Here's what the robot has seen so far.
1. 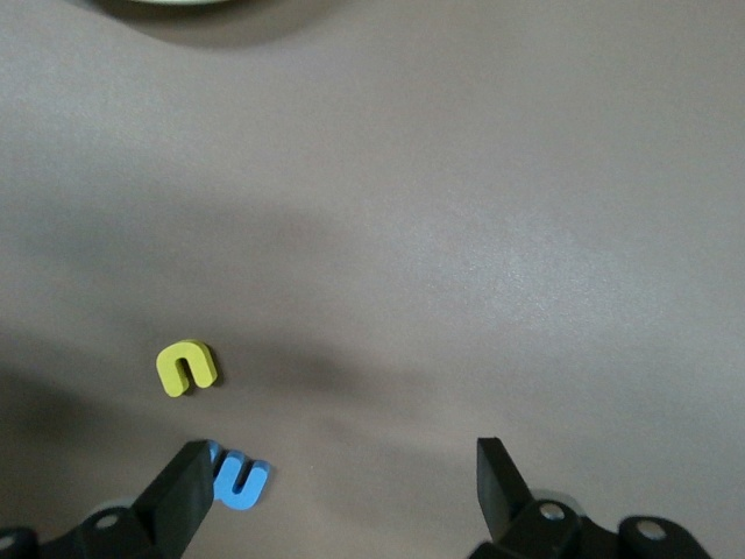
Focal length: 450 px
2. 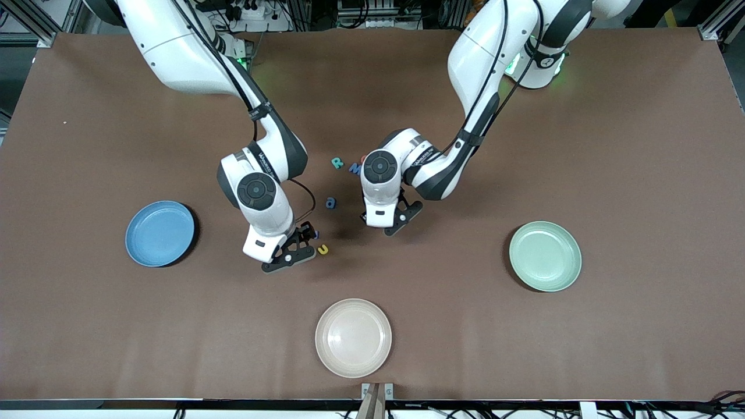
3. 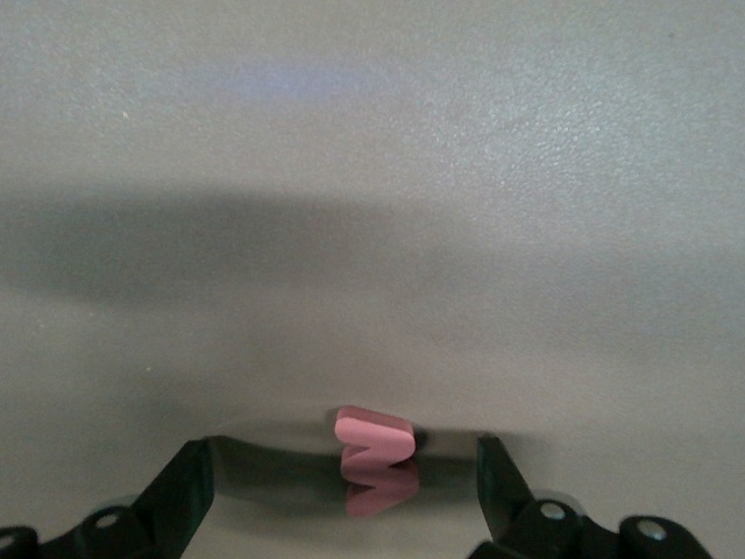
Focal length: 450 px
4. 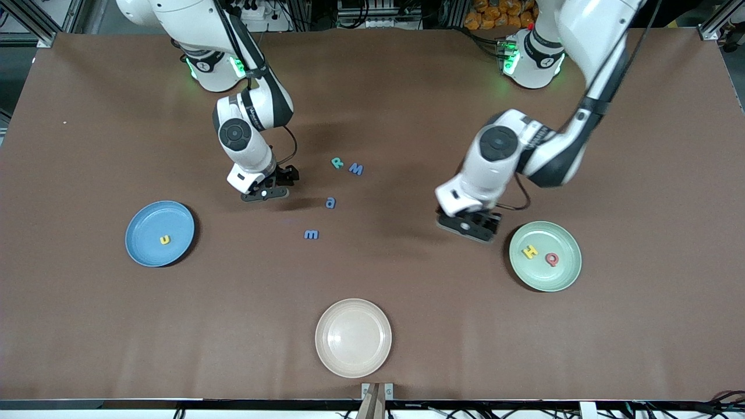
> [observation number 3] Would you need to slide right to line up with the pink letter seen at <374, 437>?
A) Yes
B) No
A
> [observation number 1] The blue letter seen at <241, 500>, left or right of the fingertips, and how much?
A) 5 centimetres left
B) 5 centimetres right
A
